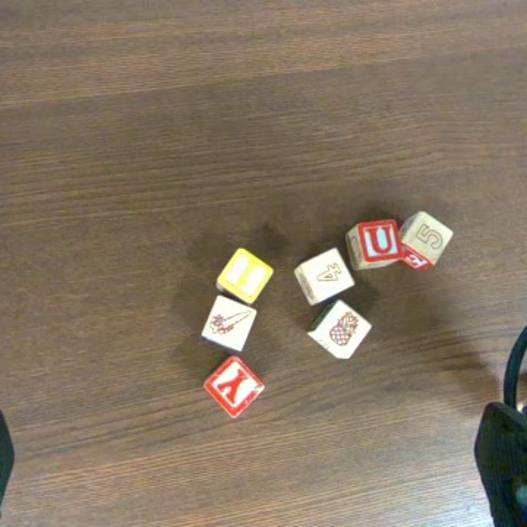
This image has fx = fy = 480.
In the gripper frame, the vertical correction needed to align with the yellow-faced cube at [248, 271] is 8.1 cm down.
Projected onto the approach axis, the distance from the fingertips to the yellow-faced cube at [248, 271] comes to 23.1 cm.
